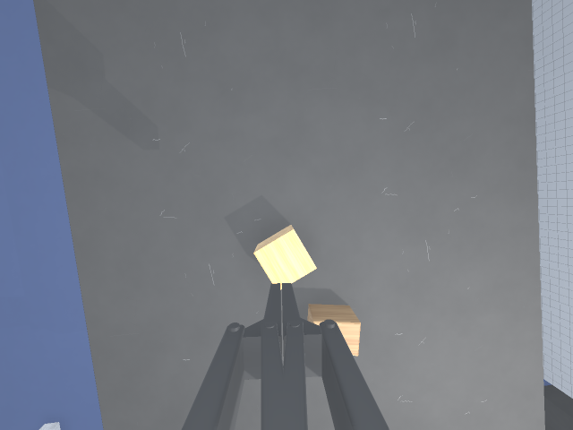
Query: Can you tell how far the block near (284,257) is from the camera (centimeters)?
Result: 26.1 cm.
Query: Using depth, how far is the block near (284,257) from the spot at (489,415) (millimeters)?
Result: Looks like 385 mm.
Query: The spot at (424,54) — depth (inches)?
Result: Maybe 11.9 in.
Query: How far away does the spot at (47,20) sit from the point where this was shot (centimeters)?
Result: Close to 28.5 cm.
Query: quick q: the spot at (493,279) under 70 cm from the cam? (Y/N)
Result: Y
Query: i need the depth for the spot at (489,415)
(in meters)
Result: Approximately 0.337 m.
